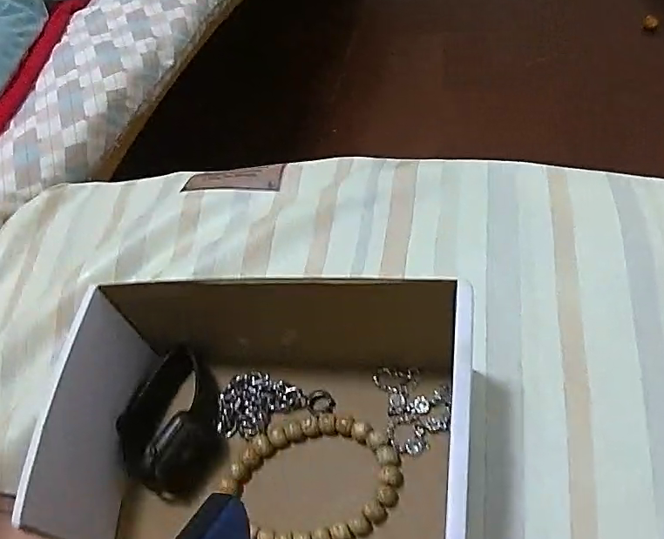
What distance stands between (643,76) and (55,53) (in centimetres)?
125.7

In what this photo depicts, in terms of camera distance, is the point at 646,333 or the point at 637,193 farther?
the point at 637,193

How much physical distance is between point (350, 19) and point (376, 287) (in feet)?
5.04

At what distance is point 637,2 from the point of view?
1.41 meters

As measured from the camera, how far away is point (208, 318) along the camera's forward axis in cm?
25.2

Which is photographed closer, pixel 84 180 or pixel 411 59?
pixel 84 180

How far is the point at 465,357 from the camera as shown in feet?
0.58

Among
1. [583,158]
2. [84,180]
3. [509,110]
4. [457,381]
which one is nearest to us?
[457,381]

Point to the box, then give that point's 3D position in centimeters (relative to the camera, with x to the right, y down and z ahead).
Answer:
[63, 364], at (-12.5, 3.7, 22.1)

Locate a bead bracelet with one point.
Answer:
(321, 480)

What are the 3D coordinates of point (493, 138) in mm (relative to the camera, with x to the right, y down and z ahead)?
(319, -275, 1050)

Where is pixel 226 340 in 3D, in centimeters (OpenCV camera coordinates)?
(-5.3, 3.3, 26.4)

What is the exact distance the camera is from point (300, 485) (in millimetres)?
233

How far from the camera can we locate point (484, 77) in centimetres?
120.5

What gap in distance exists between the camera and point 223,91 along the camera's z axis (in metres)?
1.38

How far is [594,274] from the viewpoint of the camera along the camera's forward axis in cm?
26.5

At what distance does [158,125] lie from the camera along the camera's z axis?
1.34 meters

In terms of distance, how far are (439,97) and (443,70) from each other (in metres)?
0.12

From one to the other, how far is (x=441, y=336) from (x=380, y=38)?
4.496 feet
